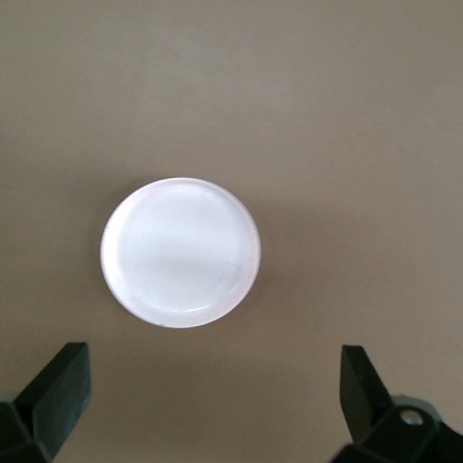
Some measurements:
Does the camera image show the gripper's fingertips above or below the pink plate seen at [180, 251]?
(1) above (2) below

2

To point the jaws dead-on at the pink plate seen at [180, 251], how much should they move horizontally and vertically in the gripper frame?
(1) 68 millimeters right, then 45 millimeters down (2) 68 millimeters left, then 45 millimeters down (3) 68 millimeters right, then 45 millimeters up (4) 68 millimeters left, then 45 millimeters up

2

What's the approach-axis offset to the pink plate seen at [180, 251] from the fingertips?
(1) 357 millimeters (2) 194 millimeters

1

